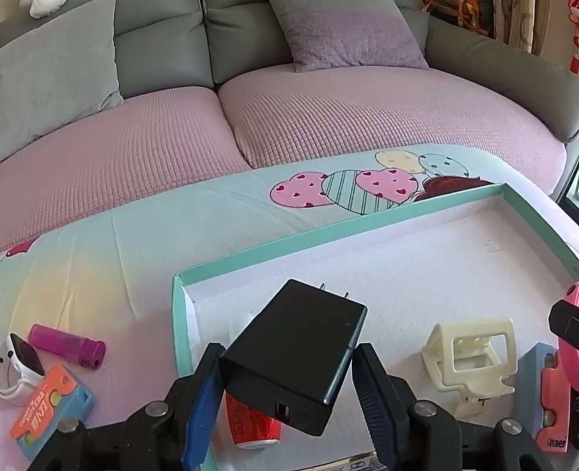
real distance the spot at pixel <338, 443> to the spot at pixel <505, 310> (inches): 6
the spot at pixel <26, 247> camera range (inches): 10
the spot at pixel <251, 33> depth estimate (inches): 28
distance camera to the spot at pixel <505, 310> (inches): 7
